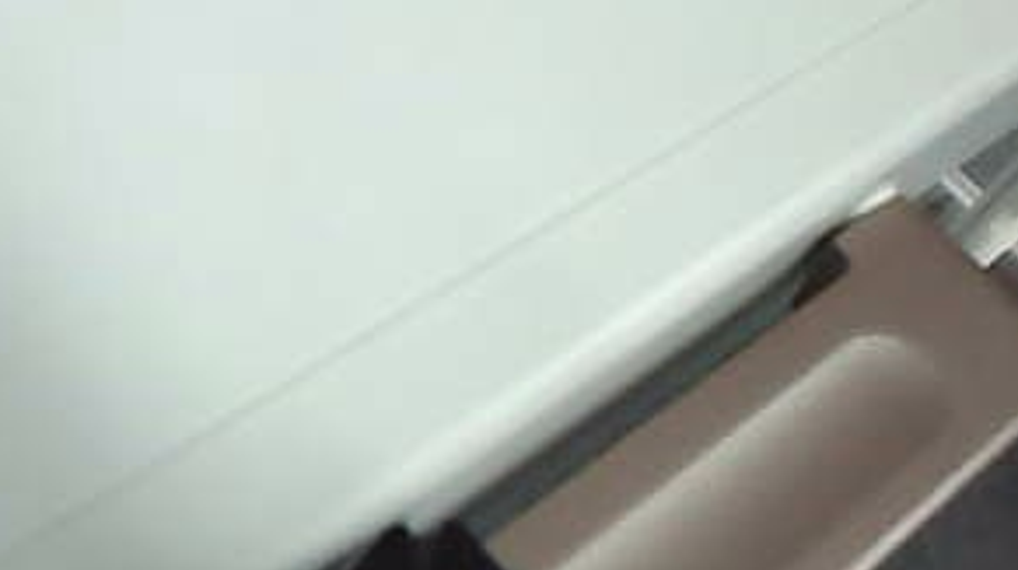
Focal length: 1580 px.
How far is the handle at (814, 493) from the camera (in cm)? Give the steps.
True span: about 2.1 cm
Endpoints: (709, 378), (876, 561)
Span in the image = sqrt((876 - 709)^2 + (561 - 378)^2) = 248 px
Distance = focal length * true span / span in the image = 1580 * 2.1 / 248 = 13.4 cm
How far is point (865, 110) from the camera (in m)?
0.152
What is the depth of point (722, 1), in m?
0.156
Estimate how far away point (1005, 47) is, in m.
0.161
